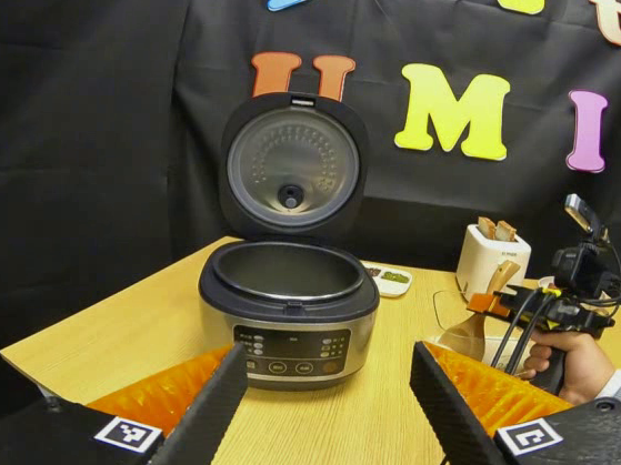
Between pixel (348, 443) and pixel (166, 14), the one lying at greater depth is pixel (166, 14).
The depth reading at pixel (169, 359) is 0.442 m.
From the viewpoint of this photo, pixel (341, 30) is 0.901 m away.
